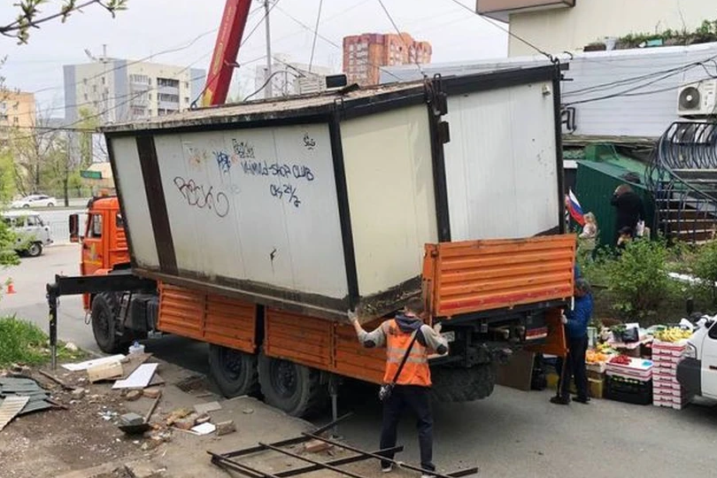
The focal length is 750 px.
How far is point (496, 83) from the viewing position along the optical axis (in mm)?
7637

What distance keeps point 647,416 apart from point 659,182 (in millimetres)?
7681

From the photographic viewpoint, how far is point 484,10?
25868 millimetres

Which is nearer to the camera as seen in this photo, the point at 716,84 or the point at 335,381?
the point at 335,381

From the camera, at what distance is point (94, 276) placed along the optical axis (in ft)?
35.1

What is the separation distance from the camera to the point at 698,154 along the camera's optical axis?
17251 millimetres

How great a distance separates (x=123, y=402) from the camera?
8.43 metres

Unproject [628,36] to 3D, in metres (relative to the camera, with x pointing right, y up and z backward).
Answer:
(7.70, 5.76, -21.66)

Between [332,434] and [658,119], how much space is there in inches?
541

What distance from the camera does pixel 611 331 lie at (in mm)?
10017

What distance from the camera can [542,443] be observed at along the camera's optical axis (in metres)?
7.54

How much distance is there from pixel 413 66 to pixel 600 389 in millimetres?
16385

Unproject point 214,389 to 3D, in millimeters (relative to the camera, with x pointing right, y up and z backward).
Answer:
(-1814, -1892, -9426)

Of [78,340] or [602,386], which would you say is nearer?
[602,386]

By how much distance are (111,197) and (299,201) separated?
273 inches

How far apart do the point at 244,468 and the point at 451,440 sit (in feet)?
8.49

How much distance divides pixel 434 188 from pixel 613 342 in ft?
13.6

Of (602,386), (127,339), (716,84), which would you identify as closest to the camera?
(602,386)

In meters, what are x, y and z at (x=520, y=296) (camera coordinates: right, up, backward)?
(1.59, -0.57, -7.36)

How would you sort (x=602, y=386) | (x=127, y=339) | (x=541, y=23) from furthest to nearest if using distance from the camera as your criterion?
1. (x=541, y=23)
2. (x=127, y=339)
3. (x=602, y=386)

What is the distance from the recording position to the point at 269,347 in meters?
8.26

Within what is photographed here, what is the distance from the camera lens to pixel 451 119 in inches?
287

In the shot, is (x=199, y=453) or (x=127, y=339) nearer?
(x=199, y=453)
